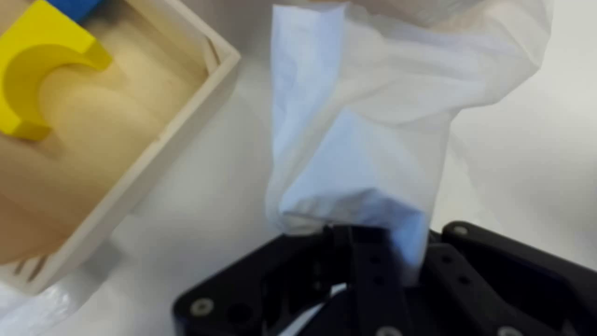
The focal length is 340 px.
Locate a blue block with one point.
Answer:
[76,6]

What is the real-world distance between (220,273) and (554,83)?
0.254 meters

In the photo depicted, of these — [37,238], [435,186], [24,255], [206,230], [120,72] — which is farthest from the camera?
[206,230]

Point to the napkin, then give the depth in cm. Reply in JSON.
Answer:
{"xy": [373, 107], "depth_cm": 12.0}

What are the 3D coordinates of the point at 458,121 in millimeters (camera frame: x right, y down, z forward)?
(107, -33, 233)

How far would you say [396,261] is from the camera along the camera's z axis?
110mm

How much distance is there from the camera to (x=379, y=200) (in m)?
0.116

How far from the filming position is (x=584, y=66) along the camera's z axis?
23.5cm

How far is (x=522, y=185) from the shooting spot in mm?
244

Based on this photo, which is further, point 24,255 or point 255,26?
point 255,26

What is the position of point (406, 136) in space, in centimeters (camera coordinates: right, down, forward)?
(3.7, -1.2, 11.9)

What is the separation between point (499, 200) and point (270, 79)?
7.15 inches

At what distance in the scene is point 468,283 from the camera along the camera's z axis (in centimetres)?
8.7

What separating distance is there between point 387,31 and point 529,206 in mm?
197

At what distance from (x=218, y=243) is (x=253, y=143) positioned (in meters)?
0.071

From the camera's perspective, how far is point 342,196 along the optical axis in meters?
0.117

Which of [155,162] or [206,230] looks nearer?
[155,162]

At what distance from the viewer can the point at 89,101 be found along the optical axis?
19.0cm

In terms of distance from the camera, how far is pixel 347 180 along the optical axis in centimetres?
11.6
